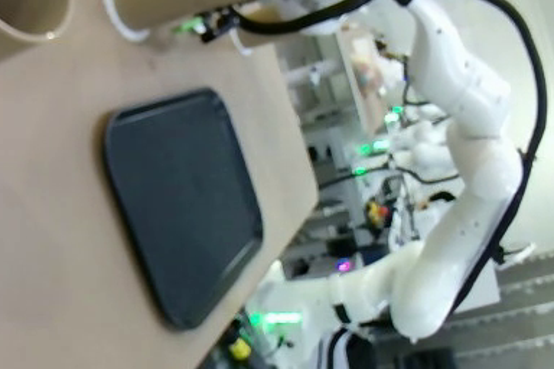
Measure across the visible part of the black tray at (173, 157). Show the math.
Actual size: about 26.0 cm
Edges: (154, 102), (220, 299)
Size in the image = sqrt((220 - 154)^2 + (299 - 102)^2) = 208 px
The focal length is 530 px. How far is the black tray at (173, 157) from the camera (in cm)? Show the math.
Distance from the camera = focal length * actual size / size in the image = 530 * 26.0 / 208 = 66.2 cm
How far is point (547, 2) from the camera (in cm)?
382.3
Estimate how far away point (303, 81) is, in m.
2.55
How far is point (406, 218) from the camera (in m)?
2.61
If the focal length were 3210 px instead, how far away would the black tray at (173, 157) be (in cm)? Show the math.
Distance from the camera = focal length * actual size / size in the image = 3210 * 26.0 / 208 = 401.2 cm
